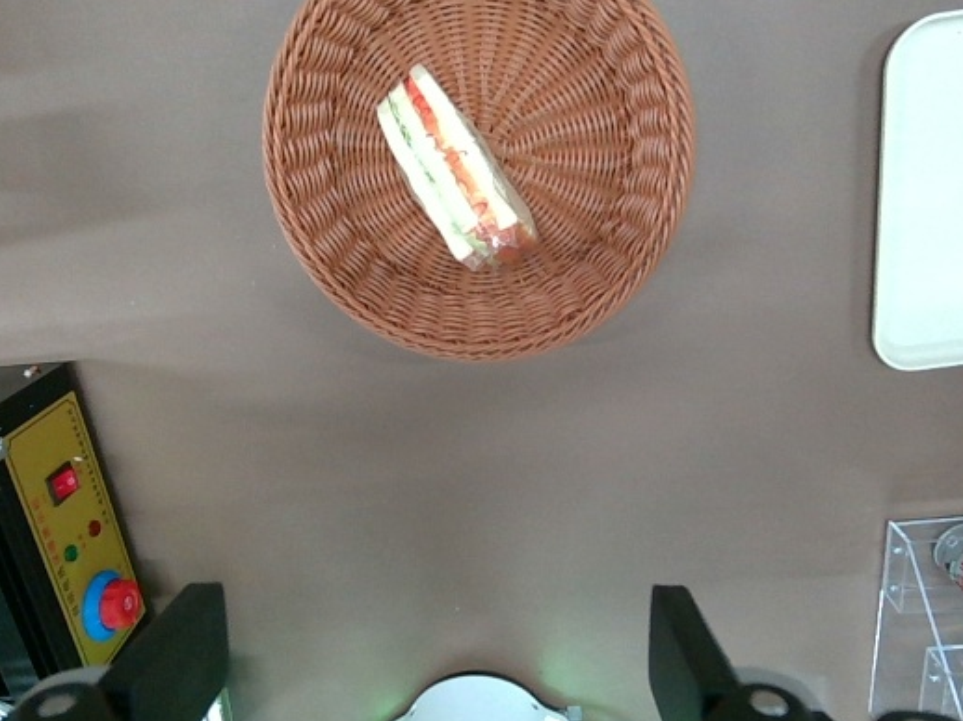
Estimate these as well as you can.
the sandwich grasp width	2 in.
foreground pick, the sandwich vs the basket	The sandwich.
